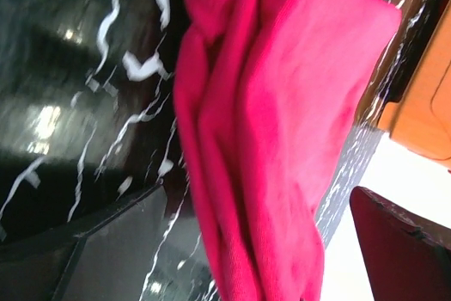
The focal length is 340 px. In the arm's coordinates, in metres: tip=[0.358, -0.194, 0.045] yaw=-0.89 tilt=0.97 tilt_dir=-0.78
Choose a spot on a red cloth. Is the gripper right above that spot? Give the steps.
Red cloth: pixel (285, 40)
Spot straight below the gripper: (254, 195)
Error right in the image ≈ 0.029 m
Error up in the image ≈ 0.060 m
Image right, in the arm's axes = (cos(yaw), sin(yaw)) = (cos(-0.89), sin(-0.89)) = (0.629, -0.777)
Image up, in the arm's axes = (-sin(yaw), cos(yaw)) = (0.777, 0.629)
Move = error right · image right + error up · image up = 0.029 · (0.629, -0.777) + 0.060 · (0.777, 0.629) = (0.065, 0.015) m
New position = tip + move = (0.358, -0.194) + (0.065, 0.015) = (0.423, -0.179) m
Length of the move = √(0.065² + 0.015²) = 0.067 m
Lined up (within 0.02 m)? 0.067 ≥ 0.02, so no
